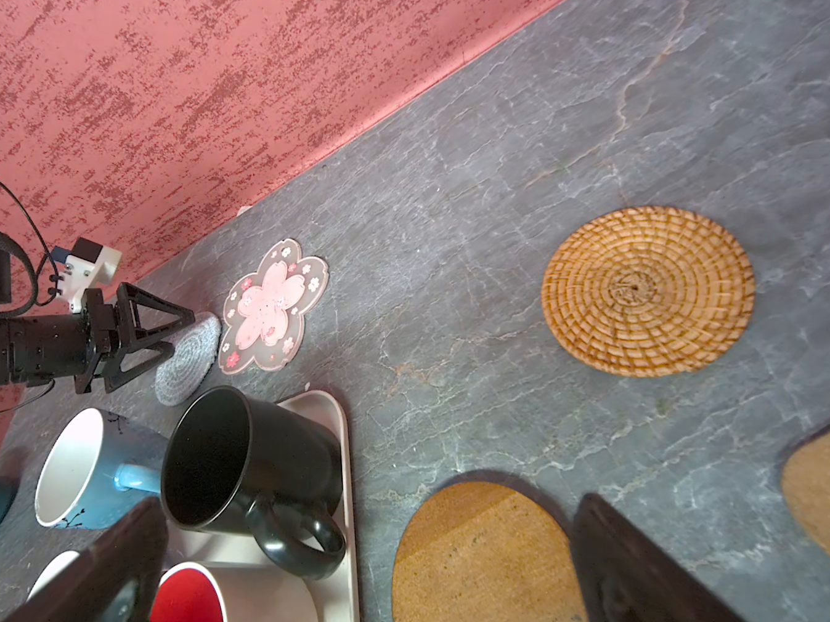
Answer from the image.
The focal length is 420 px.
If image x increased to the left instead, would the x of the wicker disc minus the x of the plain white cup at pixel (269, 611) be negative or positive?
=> Negative
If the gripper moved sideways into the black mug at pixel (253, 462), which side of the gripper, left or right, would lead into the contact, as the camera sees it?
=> Left
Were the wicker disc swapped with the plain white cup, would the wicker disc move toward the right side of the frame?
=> No
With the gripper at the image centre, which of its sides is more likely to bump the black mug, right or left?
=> Left
